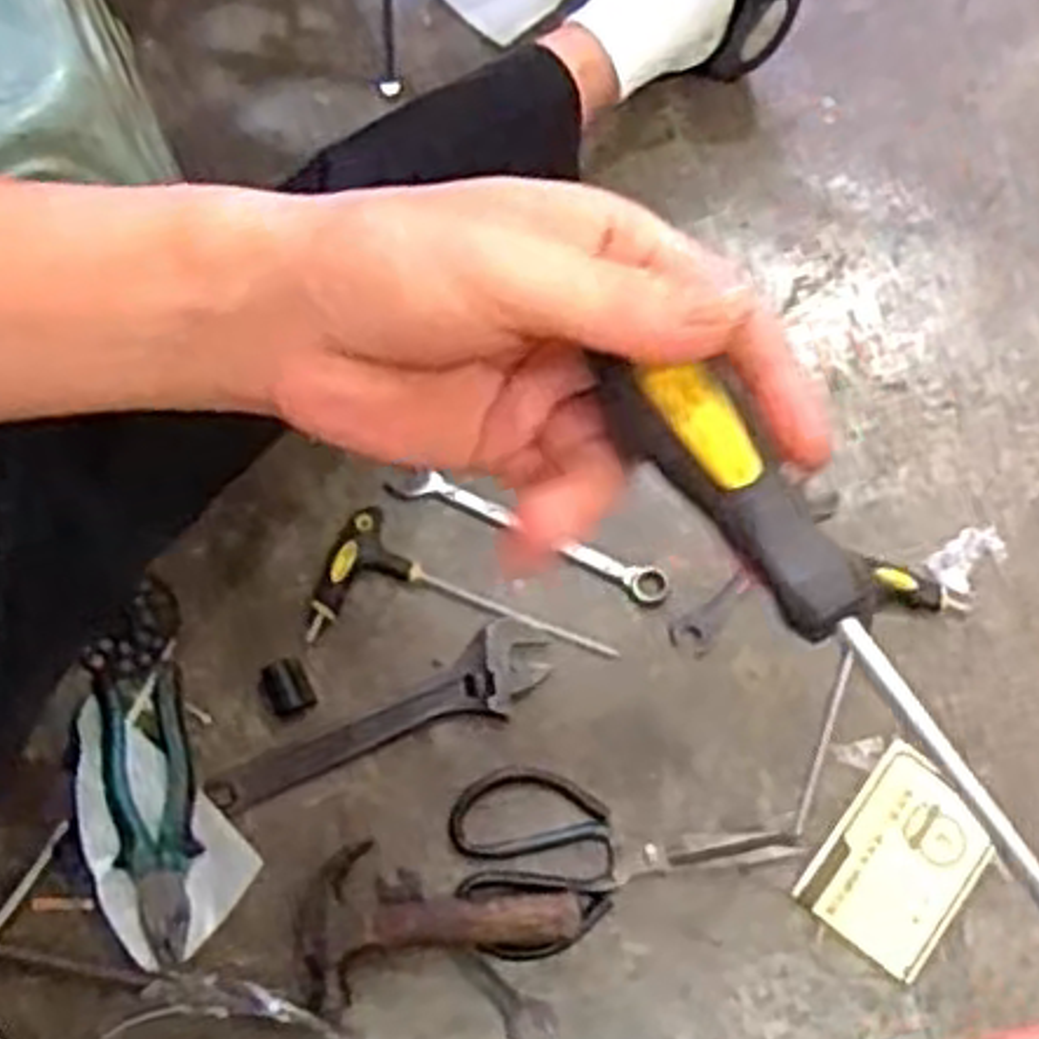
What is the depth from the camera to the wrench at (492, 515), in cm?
97.3
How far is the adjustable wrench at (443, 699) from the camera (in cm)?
93.2
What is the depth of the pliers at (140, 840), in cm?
89.4
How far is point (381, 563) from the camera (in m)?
0.93
